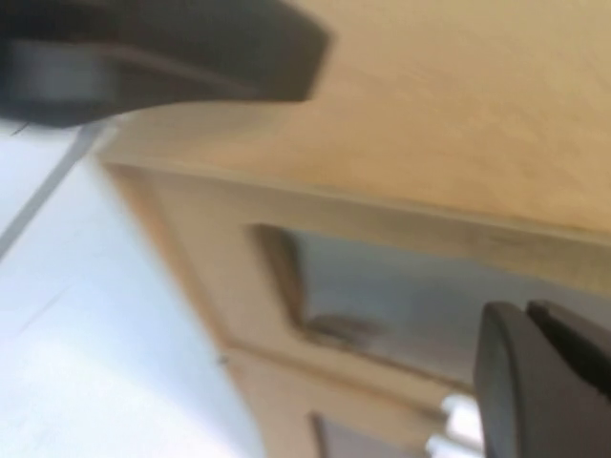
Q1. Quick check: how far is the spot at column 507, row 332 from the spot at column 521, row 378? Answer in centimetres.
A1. 2.4cm.

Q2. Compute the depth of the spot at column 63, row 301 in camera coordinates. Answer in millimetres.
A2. 536mm.

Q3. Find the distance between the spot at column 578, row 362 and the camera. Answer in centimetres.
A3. 7.8cm.

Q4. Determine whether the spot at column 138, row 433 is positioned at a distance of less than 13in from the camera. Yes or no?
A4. No.

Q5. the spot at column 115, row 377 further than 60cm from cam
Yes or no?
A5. No.

